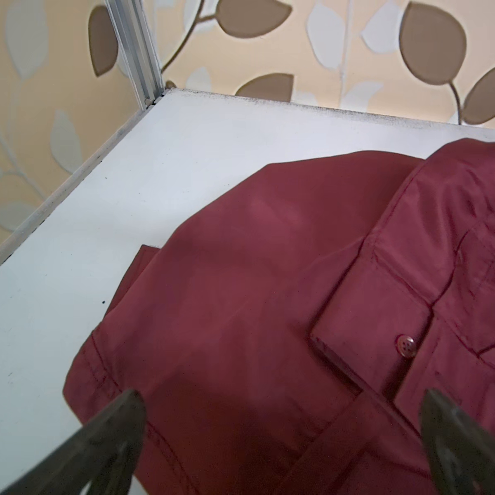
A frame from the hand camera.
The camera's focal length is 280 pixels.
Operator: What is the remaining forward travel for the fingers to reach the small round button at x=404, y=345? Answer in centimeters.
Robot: ~4.8 cm
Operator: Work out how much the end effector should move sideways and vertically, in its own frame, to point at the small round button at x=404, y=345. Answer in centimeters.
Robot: right by 6.6 cm; down by 2.3 cm
